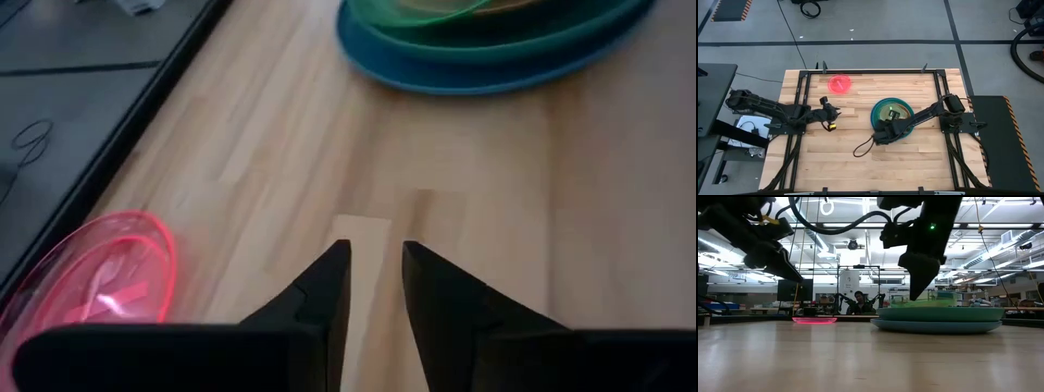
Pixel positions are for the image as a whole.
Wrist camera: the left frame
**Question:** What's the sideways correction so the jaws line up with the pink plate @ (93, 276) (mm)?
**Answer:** I'd say 223 mm left.

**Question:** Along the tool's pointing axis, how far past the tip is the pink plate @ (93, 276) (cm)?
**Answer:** 15.1 cm.

